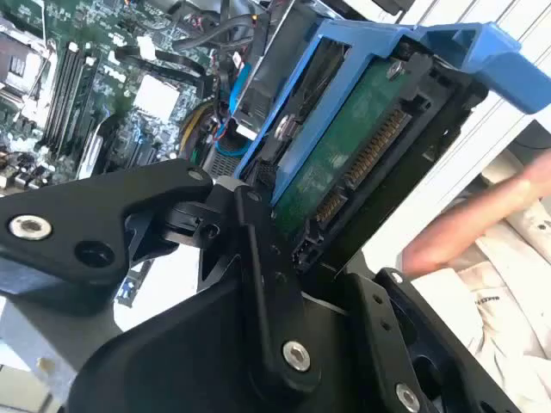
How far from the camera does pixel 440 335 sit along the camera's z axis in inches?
3.85

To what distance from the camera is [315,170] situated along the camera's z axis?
0.12 m

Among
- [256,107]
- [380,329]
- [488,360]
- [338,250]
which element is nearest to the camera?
[380,329]

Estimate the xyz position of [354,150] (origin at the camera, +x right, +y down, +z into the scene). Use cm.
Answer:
(2.3, -1.7, 10.1)

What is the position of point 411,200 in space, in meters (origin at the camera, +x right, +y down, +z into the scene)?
(0.212, -0.009, 0.530)

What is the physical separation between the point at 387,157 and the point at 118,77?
41.0 cm

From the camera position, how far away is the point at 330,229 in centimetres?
10.6

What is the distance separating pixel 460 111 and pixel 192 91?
386 millimetres

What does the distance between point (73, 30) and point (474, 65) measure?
0.44 metres

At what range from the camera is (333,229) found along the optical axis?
0.346 ft

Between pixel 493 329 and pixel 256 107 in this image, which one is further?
pixel 493 329

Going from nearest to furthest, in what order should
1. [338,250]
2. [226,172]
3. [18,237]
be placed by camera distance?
[18,237]
[338,250]
[226,172]

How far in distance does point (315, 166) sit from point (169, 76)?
0.17m

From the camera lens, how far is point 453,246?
2.265ft

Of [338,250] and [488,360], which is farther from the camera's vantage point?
[488,360]

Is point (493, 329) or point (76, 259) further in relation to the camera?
point (493, 329)

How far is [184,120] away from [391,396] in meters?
0.35

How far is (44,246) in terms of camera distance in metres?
0.06

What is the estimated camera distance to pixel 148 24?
1.249ft

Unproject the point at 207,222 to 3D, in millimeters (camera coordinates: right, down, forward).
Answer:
(-21, 5, 107)

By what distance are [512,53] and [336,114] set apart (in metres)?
0.05

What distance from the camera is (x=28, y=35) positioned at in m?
0.38

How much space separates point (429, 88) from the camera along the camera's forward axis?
0.09 m
